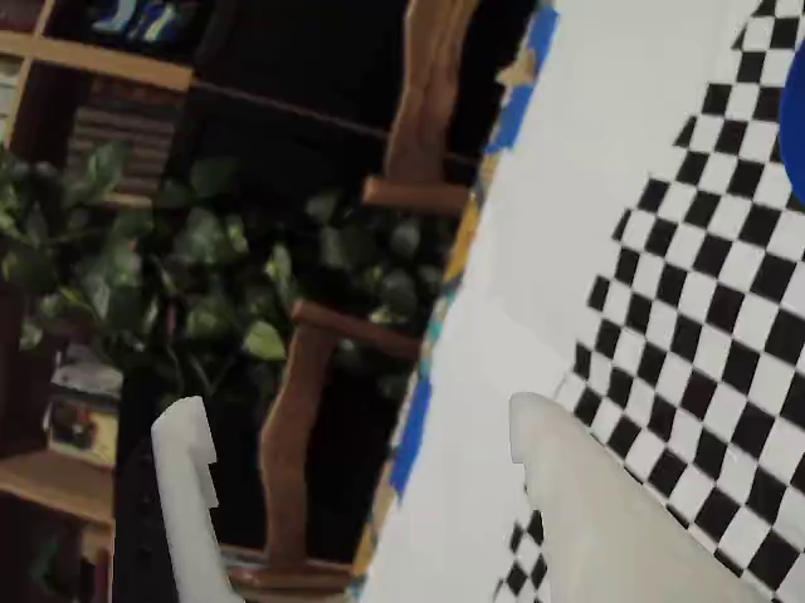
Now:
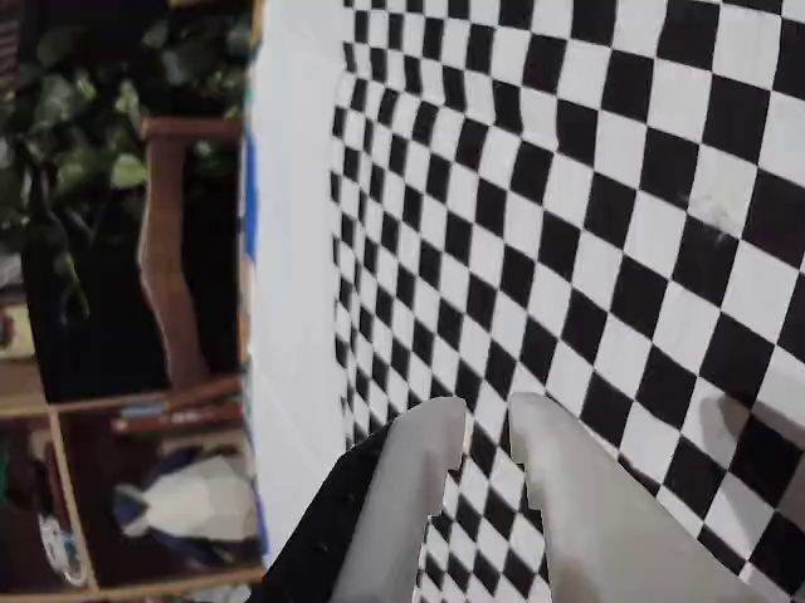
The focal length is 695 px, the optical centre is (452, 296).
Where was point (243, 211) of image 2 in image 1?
[398, 443]
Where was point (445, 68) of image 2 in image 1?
[703, 431]
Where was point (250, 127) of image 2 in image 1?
[428, 366]
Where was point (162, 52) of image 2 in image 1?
[325, 227]
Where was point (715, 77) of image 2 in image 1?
out of view
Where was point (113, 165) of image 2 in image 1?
[249, 328]
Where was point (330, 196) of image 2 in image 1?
[523, 487]
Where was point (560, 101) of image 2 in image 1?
out of view
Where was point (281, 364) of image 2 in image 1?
[406, 601]
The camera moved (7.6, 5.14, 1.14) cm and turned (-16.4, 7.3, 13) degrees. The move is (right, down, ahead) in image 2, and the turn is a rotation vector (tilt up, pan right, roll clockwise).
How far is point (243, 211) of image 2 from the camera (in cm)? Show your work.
Match in image 1: (398, 443)
Lens distortion: too large to triangulate
Estimated depth ≈ 61.0 cm
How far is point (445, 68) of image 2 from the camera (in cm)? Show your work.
Match in image 1: (703, 431)
Lens distortion: too large to triangulate
Estimated depth ≈ 27.7 cm
